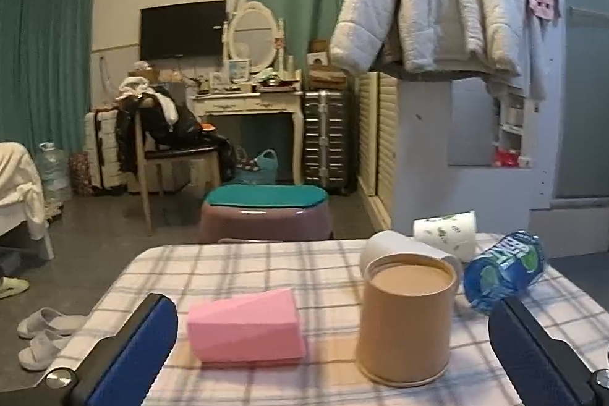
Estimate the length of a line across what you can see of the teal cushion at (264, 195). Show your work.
Real size ≈ 31.6 cm
Edge pixels: (208, 195), (327, 197)
Size in the image = sqrt((327 - 208)^2 + (197 - 195)^2) = 119 px
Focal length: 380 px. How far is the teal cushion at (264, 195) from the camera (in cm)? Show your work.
Distance = focal length * real size / size in the image = 380 * 31.6 / 119 = 100.9 cm
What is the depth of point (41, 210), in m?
1.386
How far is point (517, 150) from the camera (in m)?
1.568
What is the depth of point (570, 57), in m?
1.350
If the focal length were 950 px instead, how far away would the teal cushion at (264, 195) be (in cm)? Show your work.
Distance = focal length * real size / size in the image = 950 * 31.6 / 119 = 252.3 cm
